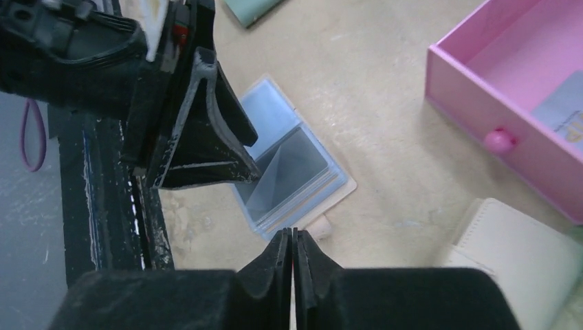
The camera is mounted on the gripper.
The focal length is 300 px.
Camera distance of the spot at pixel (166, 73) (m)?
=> 0.151 m
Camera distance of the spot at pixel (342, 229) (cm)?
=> 26.8 cm
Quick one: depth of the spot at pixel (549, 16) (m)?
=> 0.250 m
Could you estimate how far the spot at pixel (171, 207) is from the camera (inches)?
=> 13.3 in
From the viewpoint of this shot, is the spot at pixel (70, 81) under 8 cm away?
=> No
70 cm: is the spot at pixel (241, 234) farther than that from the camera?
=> No
